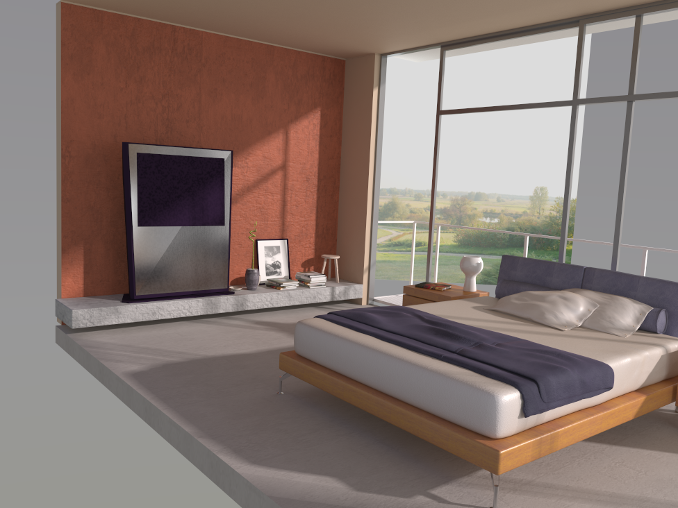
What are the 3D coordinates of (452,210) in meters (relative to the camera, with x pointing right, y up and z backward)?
(4.54, 1.74, -24.62)

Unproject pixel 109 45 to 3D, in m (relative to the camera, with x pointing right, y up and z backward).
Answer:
(-2.30, 2.09, -6.16)

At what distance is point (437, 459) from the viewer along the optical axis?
3.58 metres

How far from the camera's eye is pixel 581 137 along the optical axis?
24.2m

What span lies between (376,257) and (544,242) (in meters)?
6.73

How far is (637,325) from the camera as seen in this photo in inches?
177

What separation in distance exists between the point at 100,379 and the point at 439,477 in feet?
10.1

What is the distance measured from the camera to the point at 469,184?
964 inches

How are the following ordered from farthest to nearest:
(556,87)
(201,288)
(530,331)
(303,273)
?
(556,87) → (303,273) → (201,288) → (530,331)

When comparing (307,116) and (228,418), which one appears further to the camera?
(307,116)

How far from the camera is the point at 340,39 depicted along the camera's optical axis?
22.8 ft

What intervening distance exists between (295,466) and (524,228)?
2269 centimetres

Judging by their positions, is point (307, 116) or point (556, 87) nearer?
point (307, 116)

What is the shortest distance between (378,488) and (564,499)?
961 millimetres

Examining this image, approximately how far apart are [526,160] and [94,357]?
21831 millimetres

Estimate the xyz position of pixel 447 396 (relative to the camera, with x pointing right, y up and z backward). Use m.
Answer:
(0.58, -0.76, -3.31)

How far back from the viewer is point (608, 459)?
370 cm

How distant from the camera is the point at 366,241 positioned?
309 inches

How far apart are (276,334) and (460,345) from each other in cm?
282

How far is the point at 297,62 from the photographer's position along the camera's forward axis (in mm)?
7557

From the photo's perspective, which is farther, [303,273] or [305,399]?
[303,273]

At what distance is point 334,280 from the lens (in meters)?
8.14

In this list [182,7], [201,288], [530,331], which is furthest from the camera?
[201,288]
